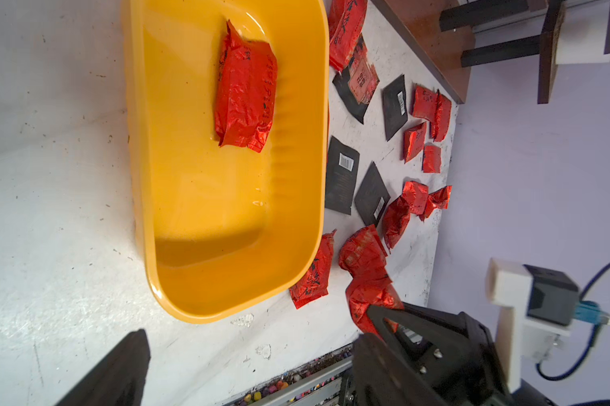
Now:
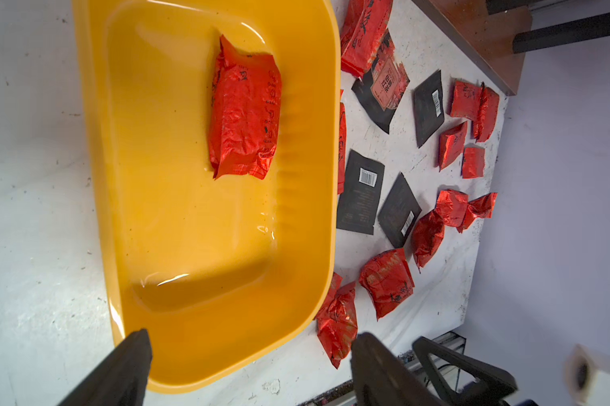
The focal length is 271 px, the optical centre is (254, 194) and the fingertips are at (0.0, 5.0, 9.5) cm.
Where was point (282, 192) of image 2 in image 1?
[275, 166]
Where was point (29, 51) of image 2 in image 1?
[64, 13]
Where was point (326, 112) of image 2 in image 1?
[317, 91]
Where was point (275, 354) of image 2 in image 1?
[267, 320]
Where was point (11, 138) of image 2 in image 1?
[44, 90]
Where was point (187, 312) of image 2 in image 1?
[194, 269]
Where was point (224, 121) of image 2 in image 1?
[231, 93]
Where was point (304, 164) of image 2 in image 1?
[296, 139]
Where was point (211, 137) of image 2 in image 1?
[217, 109]
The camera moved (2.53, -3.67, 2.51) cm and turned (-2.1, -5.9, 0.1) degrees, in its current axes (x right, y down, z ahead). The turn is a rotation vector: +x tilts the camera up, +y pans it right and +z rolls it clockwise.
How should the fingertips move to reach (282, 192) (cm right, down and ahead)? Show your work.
Match in image 1: (275, 166)
Lens distortion: small
With the camera's turn undone = (275, 166) rotated by (2.1, 5.9, -0.1) degrees = (304, 155)
Parallax in y = 155 − 192 = -37 px
Pixels from centre = 155 − 194 = -39 px
Depth = (focal length × move down − pixels from centre × move ahead) ÷ parallax = (271 × (-3.67) − (-39) × 2.51) ÷ (-37) = (-994.57 − (-97.89)) ÷ (-37) = -896.68 ÷ (-37) = 24.2 cm
Right of the camera = (x − centre x) × depth ÷ focal length = (282 − 254) × 24.2 ÷ 271 = 2.5 cm
Down from the camera = (y − centre y) × depth ÷ focal length = (192 − 194) × 24.2 ÷ 271 = -0.2 cm
From the fingertips = (right, down, depth) − fingertips = (2.5, -0.2, 24.2) − (0.0, 5.0, 9.5) = (2.5, -5.2, 14.7) cm
Would the fingertips close on that exact spot? no
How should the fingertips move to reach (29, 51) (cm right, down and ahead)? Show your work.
Match in image 1: (64, 13)
Lens distortion: small
With the camera's turn undone = (64, 13) rotated by (2.1, 5.9, -0.1) degrees = (99, 11)
Parallax in x = 99 − 29 = 70 px
Pixels from centre = 99 − 254 = -155 px
Depth = (focal length × move right − pixels from centre × move ahead) ÷ parallax = (271 × 2.53 − (-155) × 2.51) ÷ 70 = (685.63 − (-389.05)) ÷ 70 = 1074.68 ÷ 70 = 15.4 cm
Right of the camera ≈ -12.9 cm
Down from the camera ≈ -7.7 cm
From the fingertips = (right, down, depth) − fingertips = (-12.9, -7.7, 15.4) − (0.0, 5.0, 9.5) = (-12.9, -12.7, 5.9) cm
Would the fingertips close on that exact spot? no
